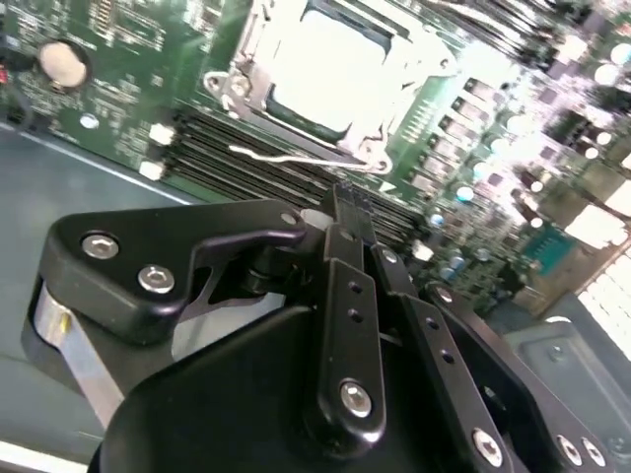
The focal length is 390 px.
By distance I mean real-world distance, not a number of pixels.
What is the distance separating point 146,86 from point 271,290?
0.138 metres

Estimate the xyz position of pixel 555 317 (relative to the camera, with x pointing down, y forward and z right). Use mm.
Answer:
(44, 207, 129)

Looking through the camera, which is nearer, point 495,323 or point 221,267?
point 221,267

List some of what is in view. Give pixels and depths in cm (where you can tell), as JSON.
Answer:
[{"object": "thin wire lever", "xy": [297, 159]}, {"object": "cpu", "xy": [325, 69], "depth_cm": 17.7}, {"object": "socket", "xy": [247, 94], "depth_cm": 18.5}]

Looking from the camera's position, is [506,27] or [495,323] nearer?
[506,27]

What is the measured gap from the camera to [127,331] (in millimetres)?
68

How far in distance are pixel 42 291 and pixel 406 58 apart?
16.5cm

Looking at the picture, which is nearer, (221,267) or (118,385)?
(118,385)

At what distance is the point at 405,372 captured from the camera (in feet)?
0.273

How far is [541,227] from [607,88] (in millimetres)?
76

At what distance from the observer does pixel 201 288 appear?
9.4 centimetres

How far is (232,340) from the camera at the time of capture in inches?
2.85

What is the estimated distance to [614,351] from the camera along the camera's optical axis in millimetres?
172

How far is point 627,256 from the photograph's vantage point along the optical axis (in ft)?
0.608

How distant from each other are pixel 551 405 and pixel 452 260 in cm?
14.4

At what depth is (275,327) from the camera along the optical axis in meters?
0.079

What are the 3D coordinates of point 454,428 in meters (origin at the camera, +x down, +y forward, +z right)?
(0.033, 0.065, 0.024)

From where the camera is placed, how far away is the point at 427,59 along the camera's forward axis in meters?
0.178
